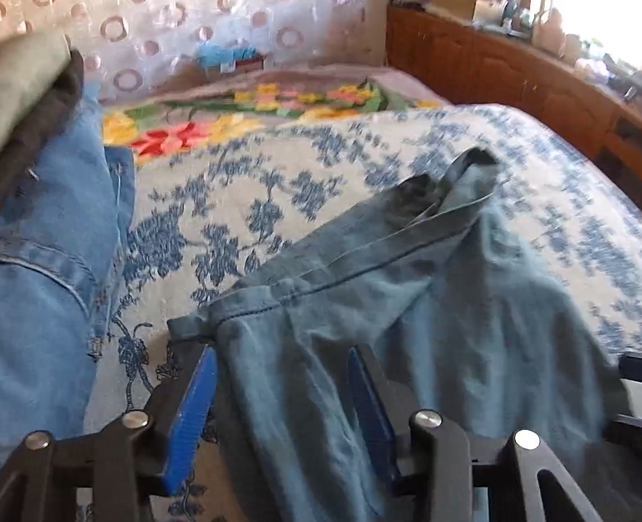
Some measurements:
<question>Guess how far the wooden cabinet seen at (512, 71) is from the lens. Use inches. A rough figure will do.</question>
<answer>46</answer>
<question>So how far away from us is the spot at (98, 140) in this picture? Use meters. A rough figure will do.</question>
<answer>0.16</answer>
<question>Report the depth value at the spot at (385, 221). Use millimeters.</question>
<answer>217</answer>
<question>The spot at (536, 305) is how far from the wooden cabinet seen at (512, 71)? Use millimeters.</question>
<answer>1527</answer>
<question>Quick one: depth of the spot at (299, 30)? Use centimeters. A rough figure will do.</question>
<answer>165</answer>
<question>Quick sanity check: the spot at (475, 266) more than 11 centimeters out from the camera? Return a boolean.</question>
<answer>true</answer>
